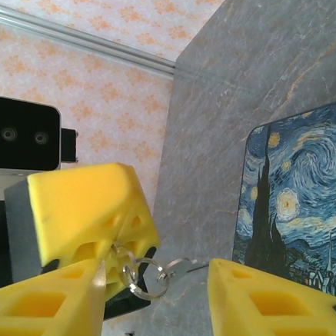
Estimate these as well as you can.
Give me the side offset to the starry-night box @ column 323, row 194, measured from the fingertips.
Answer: 0.103 m right
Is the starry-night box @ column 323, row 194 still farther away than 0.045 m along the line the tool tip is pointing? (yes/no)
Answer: Yes
